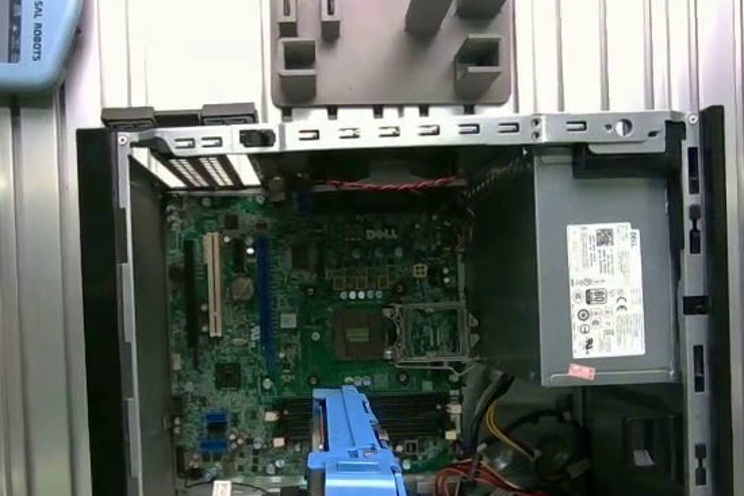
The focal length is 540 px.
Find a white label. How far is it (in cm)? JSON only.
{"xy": [605, 265], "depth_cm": 30.8}
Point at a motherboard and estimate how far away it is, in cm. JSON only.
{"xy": [307, 292], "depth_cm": 45.0}
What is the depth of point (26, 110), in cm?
46.2
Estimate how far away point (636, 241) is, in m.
0.307
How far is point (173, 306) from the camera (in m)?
0.449
